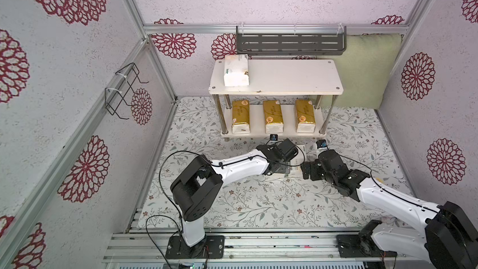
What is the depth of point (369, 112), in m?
1.17
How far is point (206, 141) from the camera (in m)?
1.05
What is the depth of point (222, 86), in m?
0.79
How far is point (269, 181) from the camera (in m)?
0.92
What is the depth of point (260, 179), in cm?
92.3
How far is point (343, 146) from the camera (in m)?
1.03
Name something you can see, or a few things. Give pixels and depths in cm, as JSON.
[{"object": "green fabric cushion", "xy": [364, 68], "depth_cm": 99.1}, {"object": "aluminium base rail", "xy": [277, 248], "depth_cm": 76.5}]
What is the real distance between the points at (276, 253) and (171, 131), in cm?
75.9
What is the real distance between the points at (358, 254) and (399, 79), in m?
0.82
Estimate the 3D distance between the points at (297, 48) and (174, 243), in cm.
92.2
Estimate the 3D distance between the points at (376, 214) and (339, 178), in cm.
33.4
